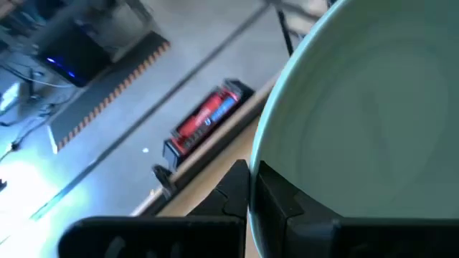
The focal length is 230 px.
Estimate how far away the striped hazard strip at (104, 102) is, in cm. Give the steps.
True size ≈ 150.8 cm
Edges: (56, 148), (168, 42)
Size in pixels = sqrt((168 - 56)^2 + (148 - 42)^2) = 154 px
Depth = focal length * true size / size in pixels = 230 * 150.8 / 154 = 225.2 cm
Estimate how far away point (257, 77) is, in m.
1.70
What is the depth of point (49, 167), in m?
2.14
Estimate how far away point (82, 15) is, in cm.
247.2
